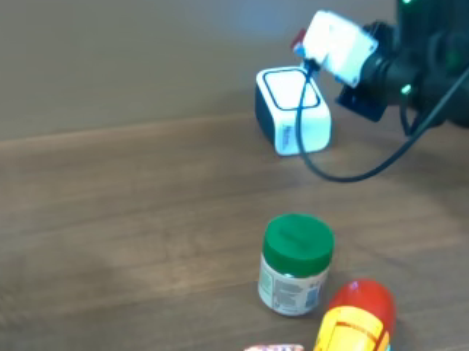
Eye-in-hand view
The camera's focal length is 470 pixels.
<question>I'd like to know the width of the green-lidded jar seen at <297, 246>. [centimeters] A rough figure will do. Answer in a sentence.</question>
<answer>It measures about 6 cm.</answer>
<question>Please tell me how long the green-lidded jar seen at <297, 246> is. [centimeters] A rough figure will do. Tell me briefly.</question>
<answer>Somewhere around 10 cm.</answer>
